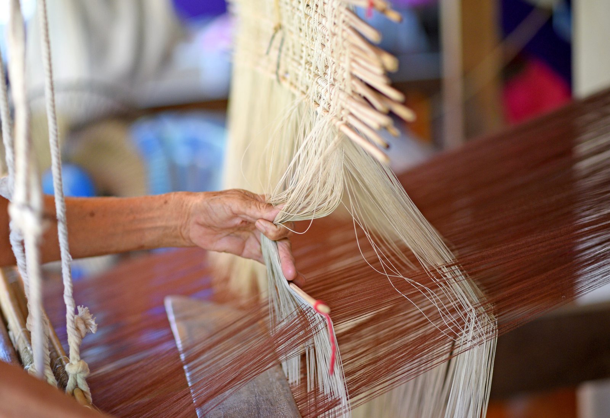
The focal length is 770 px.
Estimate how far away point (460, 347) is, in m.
1.132
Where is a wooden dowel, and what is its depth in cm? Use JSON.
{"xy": [365, 144], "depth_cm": 95.6}
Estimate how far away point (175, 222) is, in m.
1.316
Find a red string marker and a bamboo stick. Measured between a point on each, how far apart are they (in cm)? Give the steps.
Red string marker: pixel (329, 336), depth: about 102.9 cm
Bamboo stick: pixel (310, 299), depth: about 103.3 cm
Offset in the image plane: about 5.5 cm
Depth offset = 103.3 - 102.9 = 0.4 cm
Straight-line distance = sqrt(offset in the image plane^2 + depth offset^2) = sqrt(5.5^2 + 0.4^2) = 5.5 cm
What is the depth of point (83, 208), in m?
1.336
